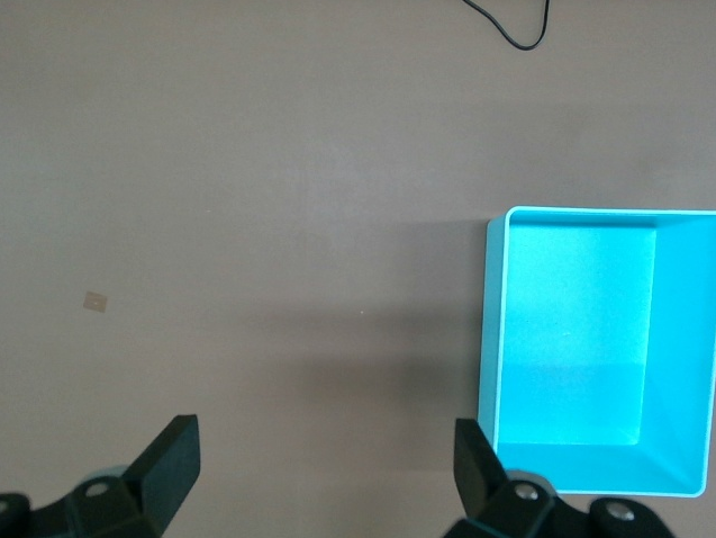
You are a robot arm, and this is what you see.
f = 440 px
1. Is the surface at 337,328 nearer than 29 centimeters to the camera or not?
No
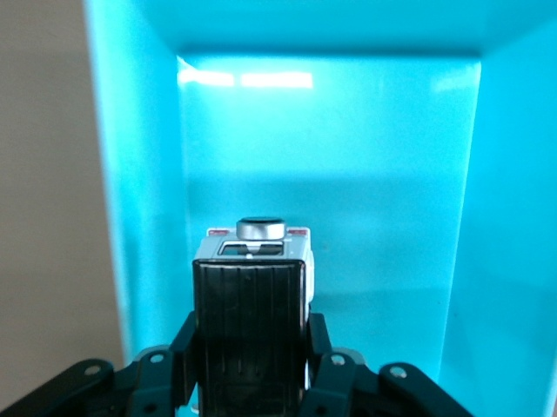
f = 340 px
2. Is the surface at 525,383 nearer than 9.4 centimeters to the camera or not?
No
